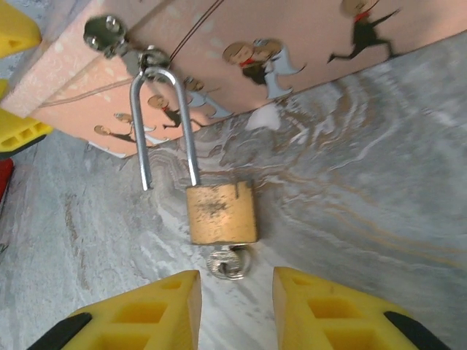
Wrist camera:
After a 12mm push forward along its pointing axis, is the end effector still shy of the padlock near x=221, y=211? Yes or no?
yes
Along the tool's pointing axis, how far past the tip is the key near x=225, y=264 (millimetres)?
29
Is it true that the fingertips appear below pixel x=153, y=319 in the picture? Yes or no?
no
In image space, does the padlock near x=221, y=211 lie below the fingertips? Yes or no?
no
